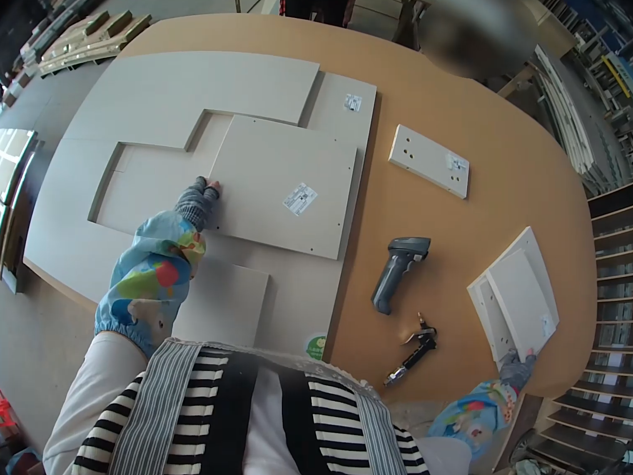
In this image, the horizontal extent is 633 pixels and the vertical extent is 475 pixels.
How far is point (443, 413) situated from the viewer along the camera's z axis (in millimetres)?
372

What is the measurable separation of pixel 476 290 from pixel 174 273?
0.62 metres

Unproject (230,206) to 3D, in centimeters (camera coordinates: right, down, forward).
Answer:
(-16.3, -5.9, 46.1)

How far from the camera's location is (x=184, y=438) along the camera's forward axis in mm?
123

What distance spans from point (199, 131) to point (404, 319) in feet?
2.03

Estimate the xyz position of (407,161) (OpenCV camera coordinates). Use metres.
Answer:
(0.217, -0.183, 0.564)

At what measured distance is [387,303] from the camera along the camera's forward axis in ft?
1.56

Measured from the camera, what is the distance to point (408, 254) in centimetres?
47.5

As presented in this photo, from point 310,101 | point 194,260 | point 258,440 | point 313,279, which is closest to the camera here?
point 258,440

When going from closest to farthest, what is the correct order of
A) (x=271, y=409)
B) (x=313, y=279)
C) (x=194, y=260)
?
1. (x=271, y=409)
2. (x=194, y=260)
3. (x=313, y=279)

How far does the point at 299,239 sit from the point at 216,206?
168mm

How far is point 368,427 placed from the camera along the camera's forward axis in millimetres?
191

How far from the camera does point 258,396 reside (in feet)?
0.61

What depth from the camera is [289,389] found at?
8.12 inches

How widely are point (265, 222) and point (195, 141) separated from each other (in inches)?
10.27

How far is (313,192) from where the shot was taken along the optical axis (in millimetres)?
489

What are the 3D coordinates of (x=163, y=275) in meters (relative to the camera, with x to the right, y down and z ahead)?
(-0.209, 0.049, 0.300)

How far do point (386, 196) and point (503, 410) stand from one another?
0.53 meters

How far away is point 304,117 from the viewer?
0.54m

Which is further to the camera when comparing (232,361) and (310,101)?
(310,101)

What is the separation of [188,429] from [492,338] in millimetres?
659

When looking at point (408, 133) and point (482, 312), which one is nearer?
point (482, 312)

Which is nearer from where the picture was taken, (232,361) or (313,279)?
(232,361)
